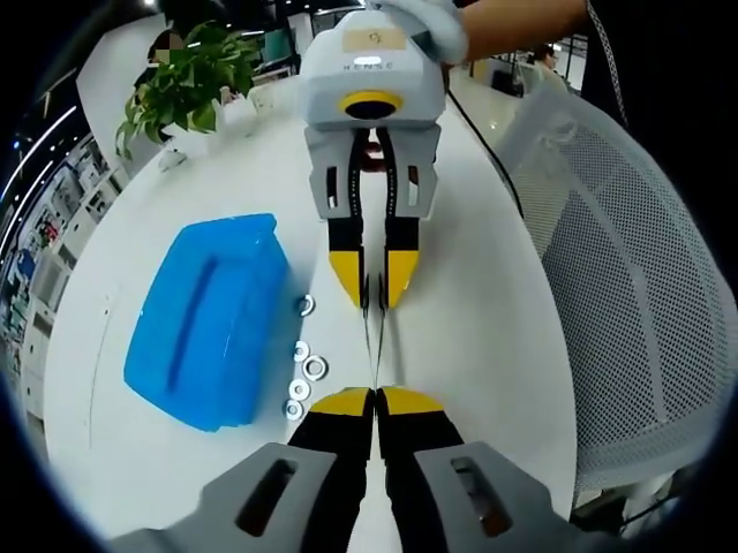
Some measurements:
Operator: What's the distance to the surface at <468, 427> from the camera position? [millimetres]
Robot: Around 131mm
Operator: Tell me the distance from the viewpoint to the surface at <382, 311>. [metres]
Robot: Around 0.186m
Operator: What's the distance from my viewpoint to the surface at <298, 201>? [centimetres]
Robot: Around 27.2cm
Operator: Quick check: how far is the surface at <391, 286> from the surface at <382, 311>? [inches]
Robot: Around 1.1in
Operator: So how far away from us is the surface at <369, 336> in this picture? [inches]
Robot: Around 6.9in
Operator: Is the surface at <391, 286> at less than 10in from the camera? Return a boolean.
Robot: True
